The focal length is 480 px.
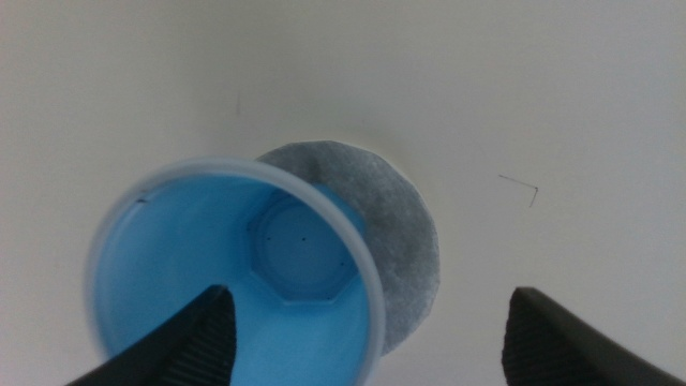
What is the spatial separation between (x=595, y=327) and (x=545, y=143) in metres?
0.07

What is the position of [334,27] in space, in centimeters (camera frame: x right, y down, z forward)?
(-0.3, -6.0, 17.8)

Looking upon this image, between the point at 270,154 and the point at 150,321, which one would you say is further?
the point at 270,154

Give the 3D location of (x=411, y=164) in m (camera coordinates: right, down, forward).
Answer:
(0.026, -0.011, 0.187)

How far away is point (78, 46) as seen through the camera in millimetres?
188

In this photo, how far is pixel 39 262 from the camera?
0.20 metres

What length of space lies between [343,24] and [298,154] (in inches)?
2.01

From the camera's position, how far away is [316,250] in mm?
188

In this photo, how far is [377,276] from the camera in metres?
0.19

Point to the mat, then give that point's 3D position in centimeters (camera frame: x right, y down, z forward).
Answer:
(402, 236), at (2.3, 1.7, 18.6)

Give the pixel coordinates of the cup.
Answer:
(237, 267)

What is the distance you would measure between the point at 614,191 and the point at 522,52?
0.06 m

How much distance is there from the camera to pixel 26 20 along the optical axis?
0.19 m

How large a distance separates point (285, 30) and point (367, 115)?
0.141 ft

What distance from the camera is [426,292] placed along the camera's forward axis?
0.19 meters

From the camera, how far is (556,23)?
0.17 meters

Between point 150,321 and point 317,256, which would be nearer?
point 150,321

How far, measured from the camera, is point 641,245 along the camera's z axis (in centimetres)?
18.1
